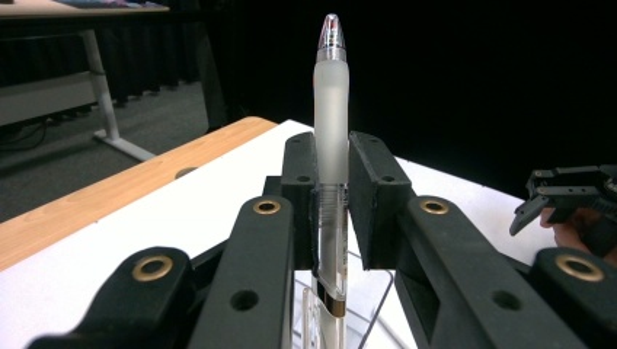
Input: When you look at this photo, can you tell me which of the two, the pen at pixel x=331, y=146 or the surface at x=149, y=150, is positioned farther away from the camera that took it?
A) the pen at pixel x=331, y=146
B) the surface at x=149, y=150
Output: B
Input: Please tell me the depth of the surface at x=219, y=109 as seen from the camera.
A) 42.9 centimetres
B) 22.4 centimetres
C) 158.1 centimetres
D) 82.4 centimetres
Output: C
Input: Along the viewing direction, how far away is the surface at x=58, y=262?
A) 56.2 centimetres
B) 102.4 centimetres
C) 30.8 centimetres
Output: C
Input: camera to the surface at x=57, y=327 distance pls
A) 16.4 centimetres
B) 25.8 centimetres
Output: B
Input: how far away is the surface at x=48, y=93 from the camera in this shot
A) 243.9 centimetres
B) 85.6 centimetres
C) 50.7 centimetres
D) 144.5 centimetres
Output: D
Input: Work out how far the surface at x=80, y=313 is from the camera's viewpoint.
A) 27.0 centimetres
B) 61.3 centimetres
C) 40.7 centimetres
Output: A
